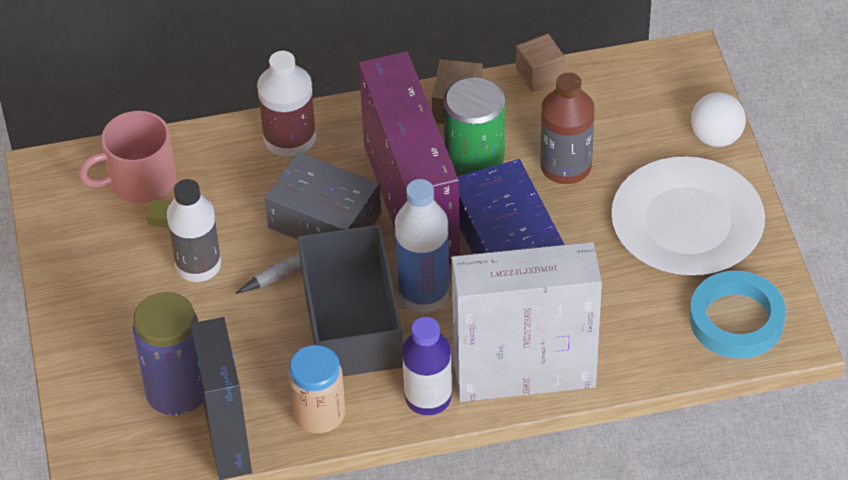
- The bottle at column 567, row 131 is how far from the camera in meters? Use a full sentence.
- The depth of the bottle at column 567, row 131 is 2.91 m.
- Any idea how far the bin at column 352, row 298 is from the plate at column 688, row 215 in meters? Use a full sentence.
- The distance of the bin at column 352, row 298 from the plate at column 688, row 215 is about 0.42 m.
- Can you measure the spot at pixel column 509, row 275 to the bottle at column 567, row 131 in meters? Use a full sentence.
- The 3D distance between the spot at pixel column 509, row 275 and the bottle at column 567, row 131 comes to 0.32 m.
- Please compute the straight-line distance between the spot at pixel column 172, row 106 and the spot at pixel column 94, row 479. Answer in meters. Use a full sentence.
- The estimated distance from the spot at pixel column 94, row 479 to the spot at pixel column 172, row 106 is 0.86 m.
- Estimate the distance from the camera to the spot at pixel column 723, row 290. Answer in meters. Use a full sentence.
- Relative to the camera, the spot at pixel column 723, row 290 sits at a depth of 2.86 m.
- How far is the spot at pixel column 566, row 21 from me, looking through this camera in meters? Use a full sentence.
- The depth of the spot at pixel column 566, row 21 is 3.50 m.
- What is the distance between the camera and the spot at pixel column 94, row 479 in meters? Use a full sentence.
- The camera sees the spot at pixel column 94, row 479 at a depth of 2.73 m.
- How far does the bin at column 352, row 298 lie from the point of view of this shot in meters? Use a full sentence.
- As far as I can tell, the bin at column 352, row 298 is 2.88 m from the camera.
